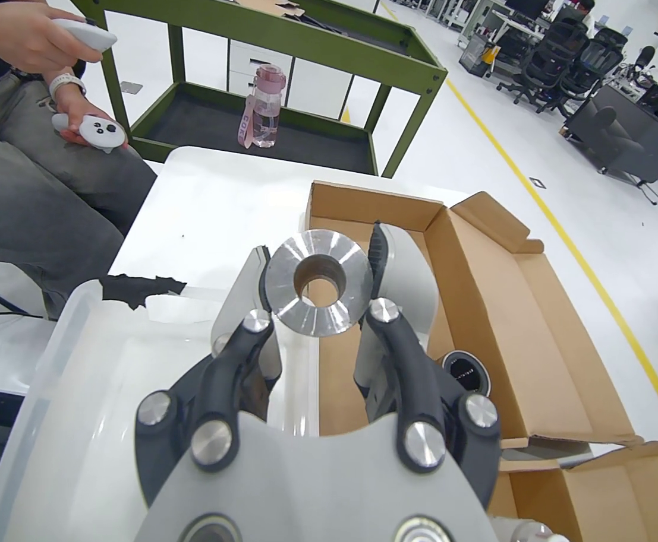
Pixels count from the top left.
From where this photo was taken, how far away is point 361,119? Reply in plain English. Maybe 6.7 ft.
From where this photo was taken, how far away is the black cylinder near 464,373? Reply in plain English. Maybe 1.0 ft.
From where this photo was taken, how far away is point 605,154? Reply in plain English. Maybe 8.2 ft.
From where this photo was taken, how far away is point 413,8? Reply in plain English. Maybe 15.1 ft.
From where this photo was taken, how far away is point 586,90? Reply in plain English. Maybe 10.1 ft.
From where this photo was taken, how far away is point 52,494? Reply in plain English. Maybe 0.7 ft.
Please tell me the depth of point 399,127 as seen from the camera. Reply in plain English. 6.8 ft from the camera.
